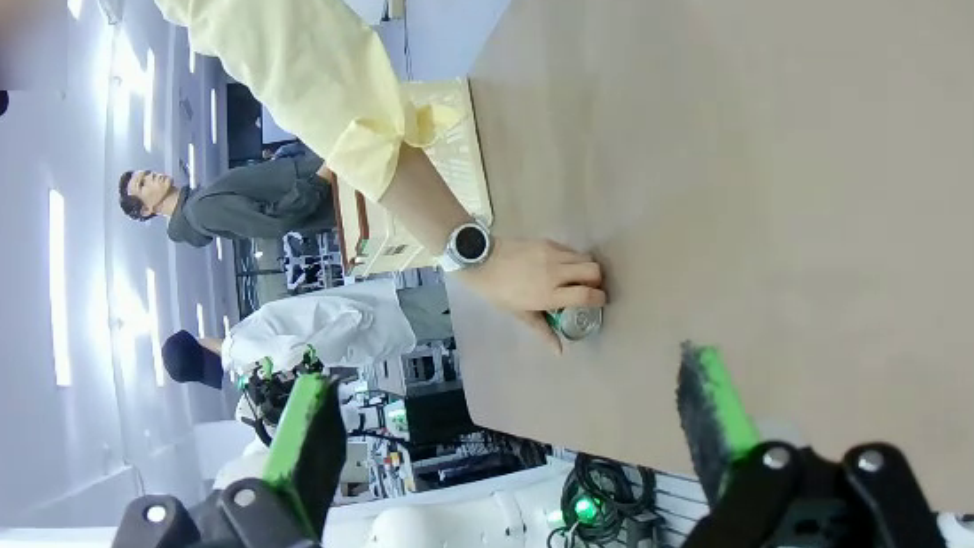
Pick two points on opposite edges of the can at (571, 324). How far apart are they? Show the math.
Real size ≈ 5.7 cm
Opposite edges: (550, 324), (600, 324)
Size in pixels = 600 − 550 = 50 px
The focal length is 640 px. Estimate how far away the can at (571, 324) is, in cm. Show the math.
Distance = focal length × real size ÷ size in pixels = 640 × 5.7 ÷ 50 = 73.0 cm
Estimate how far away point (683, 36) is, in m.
0.498
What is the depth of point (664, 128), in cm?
54.0
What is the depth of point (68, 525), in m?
2.318
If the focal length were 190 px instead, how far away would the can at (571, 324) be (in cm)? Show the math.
Distance = focal length × real size ÷ size in pixels = 190 × 5.7 ÷ 50 = 21.7 cm
